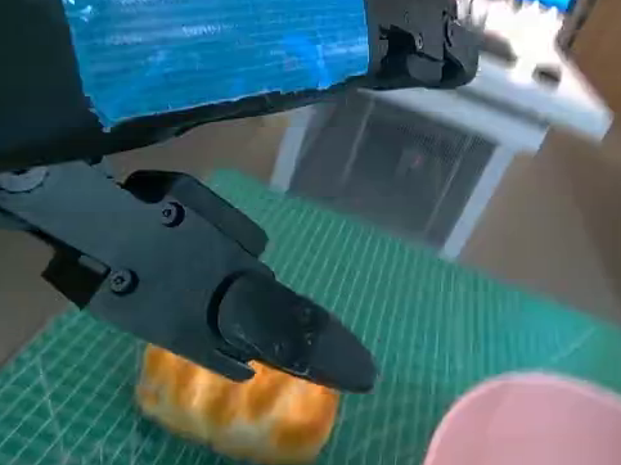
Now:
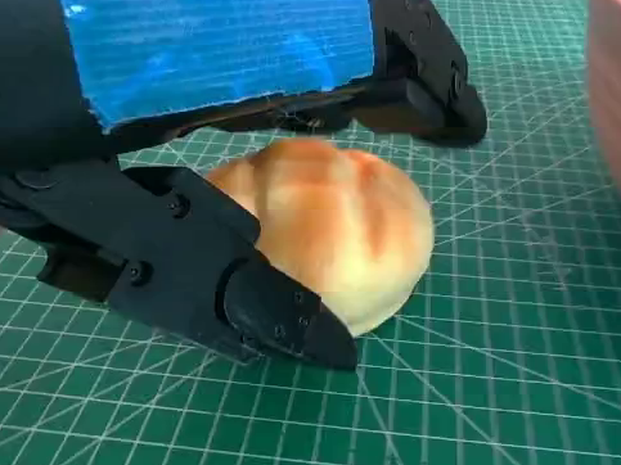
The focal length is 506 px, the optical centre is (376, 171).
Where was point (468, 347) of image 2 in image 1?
out of view
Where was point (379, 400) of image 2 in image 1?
out of view
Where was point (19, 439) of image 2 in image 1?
out of view
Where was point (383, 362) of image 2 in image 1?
out of view
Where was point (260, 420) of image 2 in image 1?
out of view
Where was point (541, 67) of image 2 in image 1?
[414, 392]
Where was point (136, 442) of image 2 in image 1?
out of view
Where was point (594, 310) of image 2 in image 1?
out of view
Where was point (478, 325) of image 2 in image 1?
out of view
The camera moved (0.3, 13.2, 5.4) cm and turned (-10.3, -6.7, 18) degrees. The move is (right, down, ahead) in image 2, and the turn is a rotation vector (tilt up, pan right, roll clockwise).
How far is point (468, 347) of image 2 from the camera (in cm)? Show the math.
In image 1: out of view, so can't triangulate
Depth ≈ 15.7 cm
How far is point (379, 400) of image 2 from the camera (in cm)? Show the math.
In image 1: out of view, so can't triangulate
Depth ≈ 14.3 cm
